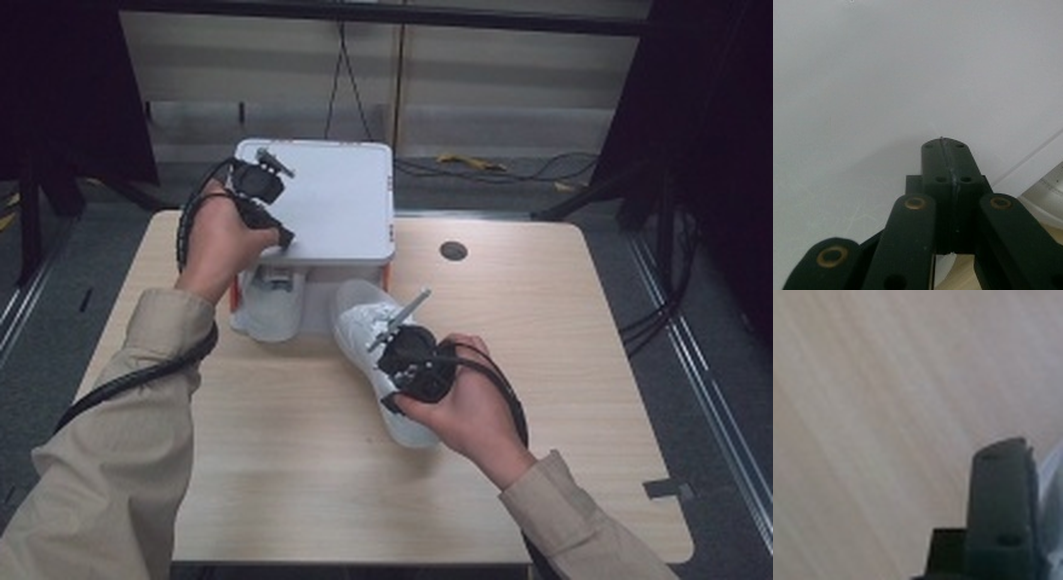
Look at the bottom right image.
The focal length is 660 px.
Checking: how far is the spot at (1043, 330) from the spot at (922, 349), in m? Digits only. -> 0.040
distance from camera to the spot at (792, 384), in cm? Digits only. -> 22.4
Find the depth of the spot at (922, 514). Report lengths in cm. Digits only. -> 21.2
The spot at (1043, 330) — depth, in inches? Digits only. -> 8.5
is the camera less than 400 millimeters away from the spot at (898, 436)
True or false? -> True.
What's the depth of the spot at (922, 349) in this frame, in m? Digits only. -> 0.220
